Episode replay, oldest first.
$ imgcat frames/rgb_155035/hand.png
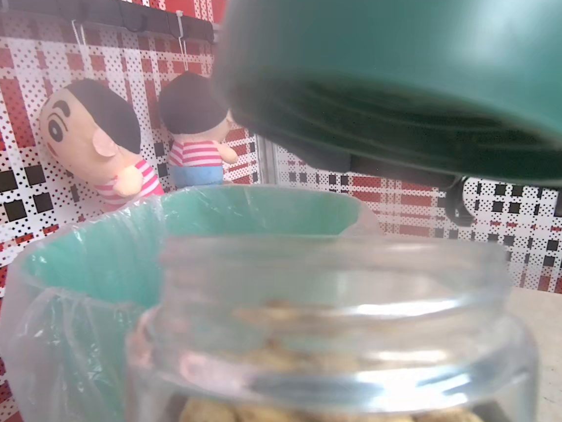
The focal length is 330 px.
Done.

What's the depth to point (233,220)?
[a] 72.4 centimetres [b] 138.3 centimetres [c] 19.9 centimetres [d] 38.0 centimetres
d
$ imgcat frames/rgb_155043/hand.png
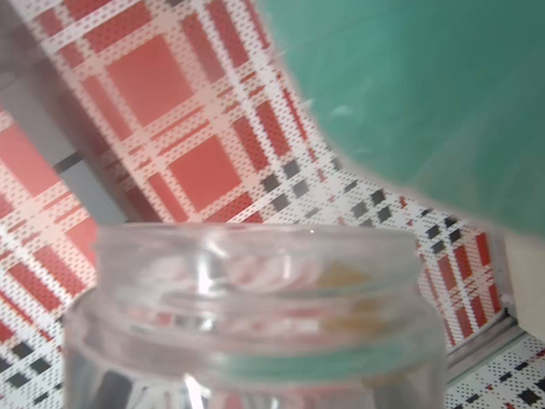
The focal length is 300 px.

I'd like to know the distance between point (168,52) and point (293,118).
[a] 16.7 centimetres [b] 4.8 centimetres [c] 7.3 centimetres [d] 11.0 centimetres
a
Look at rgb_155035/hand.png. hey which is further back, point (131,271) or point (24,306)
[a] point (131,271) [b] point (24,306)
a
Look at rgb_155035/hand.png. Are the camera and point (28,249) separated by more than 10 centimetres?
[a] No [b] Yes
b
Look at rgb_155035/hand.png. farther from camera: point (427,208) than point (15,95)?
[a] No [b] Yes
b
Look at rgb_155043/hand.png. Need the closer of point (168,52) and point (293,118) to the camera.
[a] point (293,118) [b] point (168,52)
b
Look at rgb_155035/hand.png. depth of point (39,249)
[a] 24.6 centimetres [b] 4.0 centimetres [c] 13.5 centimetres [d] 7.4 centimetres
a
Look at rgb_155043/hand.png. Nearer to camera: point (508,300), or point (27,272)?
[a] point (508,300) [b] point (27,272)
b
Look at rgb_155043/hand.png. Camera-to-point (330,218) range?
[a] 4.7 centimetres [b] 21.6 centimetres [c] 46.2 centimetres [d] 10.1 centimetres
c
